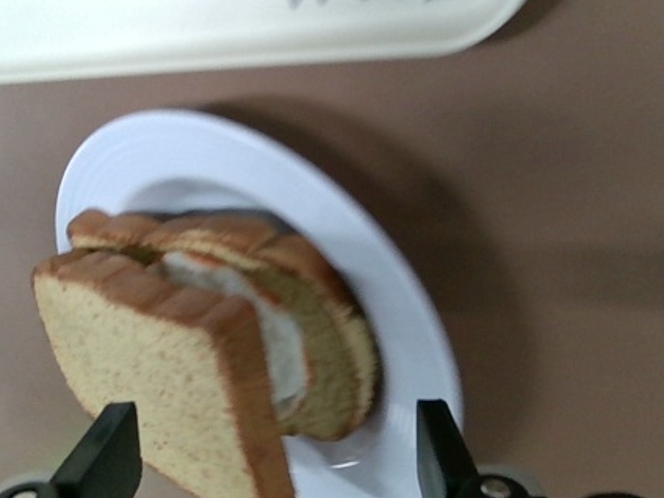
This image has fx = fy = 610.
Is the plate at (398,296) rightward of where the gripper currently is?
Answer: Yes.
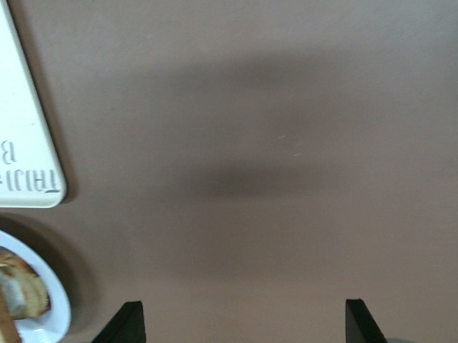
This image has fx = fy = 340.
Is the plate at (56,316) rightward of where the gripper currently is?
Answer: No.
